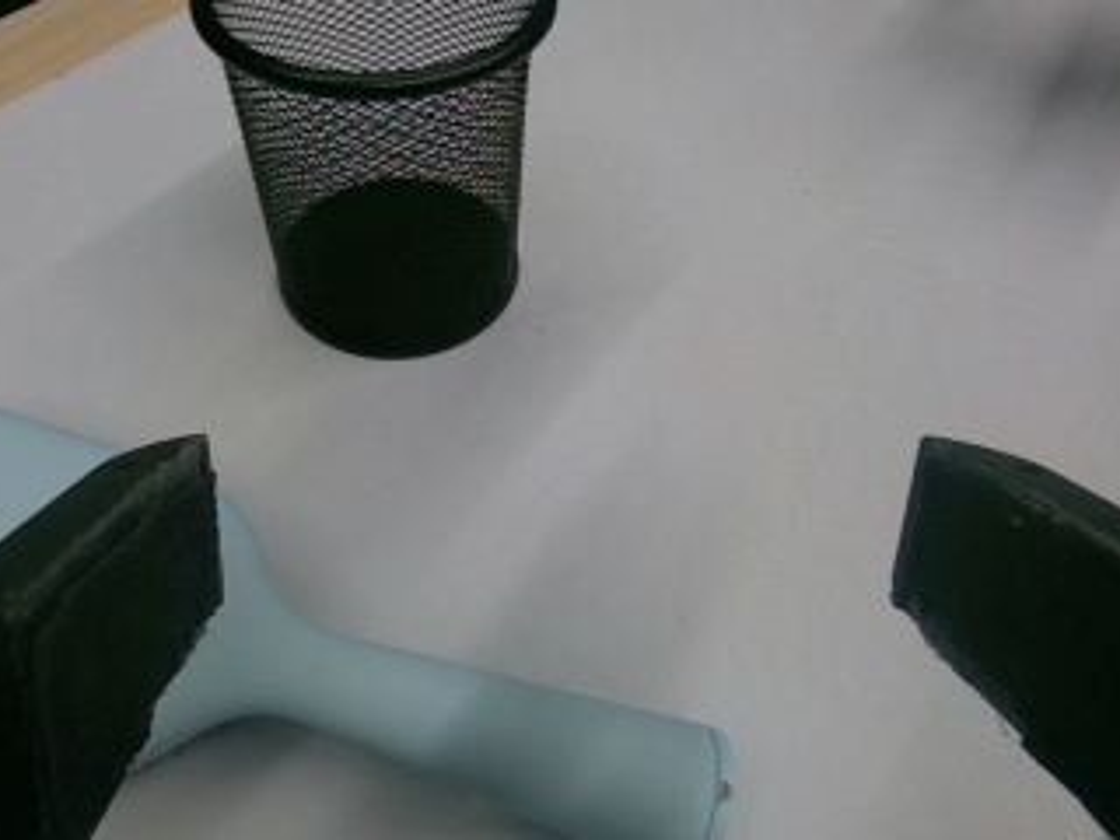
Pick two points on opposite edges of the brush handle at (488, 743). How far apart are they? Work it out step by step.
Physical size ≈ 9.8 cm
Edge pixels: (272, 689), (727, 803)
Size in the image = sqrt((727 - 272)^2 + (803 - 689)^2) = 469 px
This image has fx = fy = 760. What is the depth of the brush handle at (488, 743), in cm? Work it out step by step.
Distance = focal length * physical size / size in the image = 760 * 9.8 / 469 = 15.9 cm
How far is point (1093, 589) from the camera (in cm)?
6.7
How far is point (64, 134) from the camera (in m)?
0.303
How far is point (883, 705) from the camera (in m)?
0.193
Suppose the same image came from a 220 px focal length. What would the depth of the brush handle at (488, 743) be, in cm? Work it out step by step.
Distance = focal length * physical size / size in the image = 220 * 9.8 / 469 = 4.6 cm
